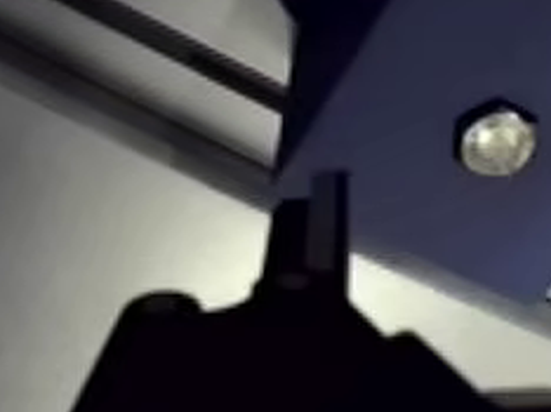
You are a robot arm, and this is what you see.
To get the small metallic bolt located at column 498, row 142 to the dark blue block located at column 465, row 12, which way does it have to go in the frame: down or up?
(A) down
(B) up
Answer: B
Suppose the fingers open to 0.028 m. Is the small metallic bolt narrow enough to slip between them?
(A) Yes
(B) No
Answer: A
